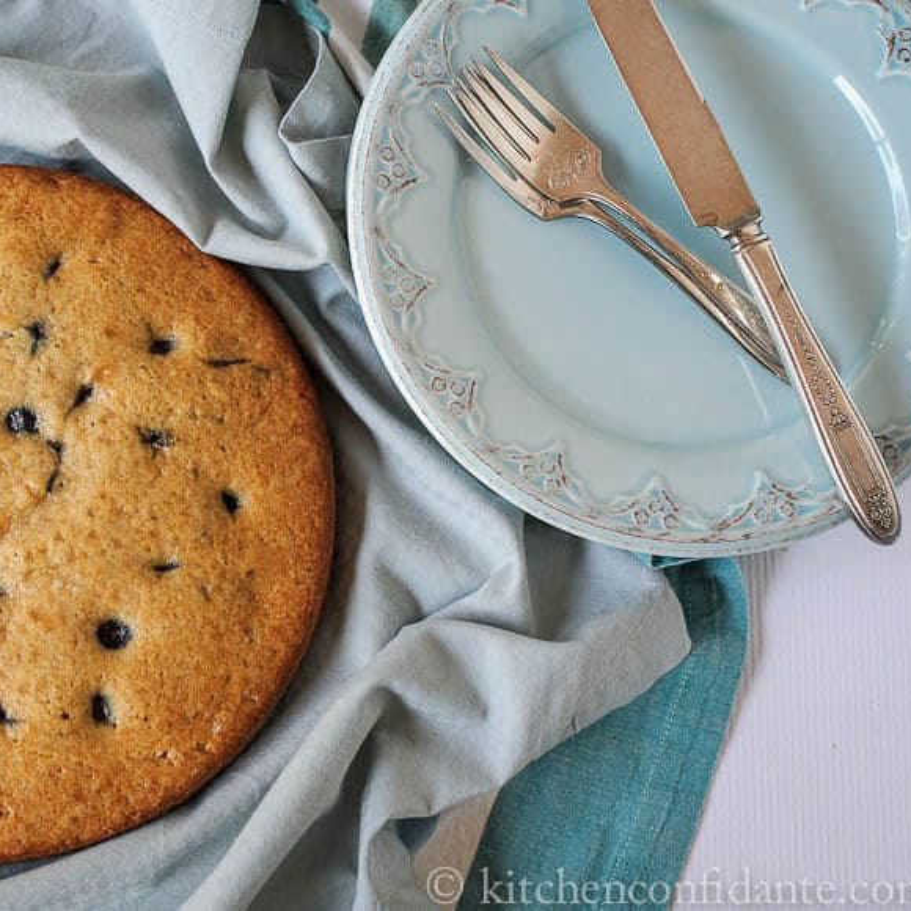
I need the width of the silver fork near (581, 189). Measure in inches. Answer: 0.9
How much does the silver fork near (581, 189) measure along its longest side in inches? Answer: 5.7
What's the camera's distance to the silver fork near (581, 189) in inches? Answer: 23.7
